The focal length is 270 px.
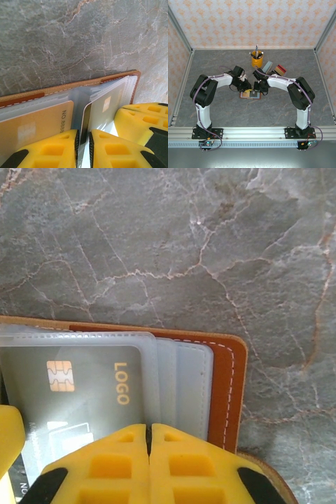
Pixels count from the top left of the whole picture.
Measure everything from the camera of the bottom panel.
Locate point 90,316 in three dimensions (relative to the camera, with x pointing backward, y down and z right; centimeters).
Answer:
(-9.2, -0.7, -2.7)

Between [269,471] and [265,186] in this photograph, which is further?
[269,471]

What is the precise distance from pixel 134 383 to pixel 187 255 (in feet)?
0.140

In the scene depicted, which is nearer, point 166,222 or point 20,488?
point 166,222

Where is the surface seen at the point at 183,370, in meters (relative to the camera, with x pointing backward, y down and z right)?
(-0.085, 0.011, 0.005)

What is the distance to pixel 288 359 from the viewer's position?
0.083m

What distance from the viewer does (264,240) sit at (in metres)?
0.075

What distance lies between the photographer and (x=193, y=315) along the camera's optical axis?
85 millimetres

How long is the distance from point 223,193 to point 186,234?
0.046 ft

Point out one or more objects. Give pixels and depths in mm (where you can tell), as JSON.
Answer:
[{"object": "clear sleeves", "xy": [187, 378]}, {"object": "grey card marked LOGO", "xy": [78, 385], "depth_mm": 90}]

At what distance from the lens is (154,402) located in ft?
0.292

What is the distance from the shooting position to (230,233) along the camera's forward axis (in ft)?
0.249

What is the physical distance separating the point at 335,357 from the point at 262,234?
40mm

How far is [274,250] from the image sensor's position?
0.075m

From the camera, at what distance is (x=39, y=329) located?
9.3cm

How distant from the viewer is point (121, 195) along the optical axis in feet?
0.258

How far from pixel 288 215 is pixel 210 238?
2.0 centimetres
